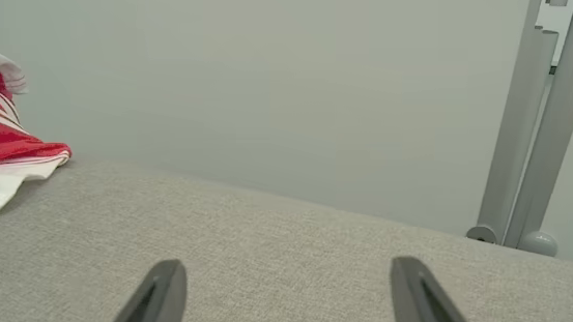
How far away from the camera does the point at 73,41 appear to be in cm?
80.2

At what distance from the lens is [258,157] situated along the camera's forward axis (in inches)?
28.81

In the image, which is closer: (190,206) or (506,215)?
(190,206)

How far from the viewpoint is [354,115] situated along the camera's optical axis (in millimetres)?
653

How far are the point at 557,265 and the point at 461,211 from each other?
12.26 inches

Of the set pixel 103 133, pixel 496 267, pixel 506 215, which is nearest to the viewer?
pixel 496 267

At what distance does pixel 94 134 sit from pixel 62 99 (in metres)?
0.078

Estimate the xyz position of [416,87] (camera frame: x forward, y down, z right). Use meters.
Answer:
(0.612, -0.082, 0.149)

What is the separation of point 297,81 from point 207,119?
15.5 centimetres

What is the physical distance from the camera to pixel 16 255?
296 mm

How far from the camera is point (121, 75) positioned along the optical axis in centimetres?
78.5

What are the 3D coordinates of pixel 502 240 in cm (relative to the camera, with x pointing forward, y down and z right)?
(63.1, 10.0, 26.7)

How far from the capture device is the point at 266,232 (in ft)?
1.108

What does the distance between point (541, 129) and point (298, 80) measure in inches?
11.32

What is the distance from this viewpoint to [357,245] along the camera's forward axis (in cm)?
33.0

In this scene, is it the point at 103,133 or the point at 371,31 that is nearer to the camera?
the point at 371,31

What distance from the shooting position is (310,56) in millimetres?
652

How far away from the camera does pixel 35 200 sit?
0.367 metres

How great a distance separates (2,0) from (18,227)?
0.650 m

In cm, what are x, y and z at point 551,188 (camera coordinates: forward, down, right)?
(59.2, 3.3, 30.3)

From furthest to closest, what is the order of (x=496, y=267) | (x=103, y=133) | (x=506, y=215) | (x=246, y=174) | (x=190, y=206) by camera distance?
1. (x=103, y=133)
2. (x=246, y=174)
3. (x=506, y=215)
4. (x=190, y=206)
5. (x=496, y=267)

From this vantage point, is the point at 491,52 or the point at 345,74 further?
the point at 345,74

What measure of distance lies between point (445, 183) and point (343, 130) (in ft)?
0.465
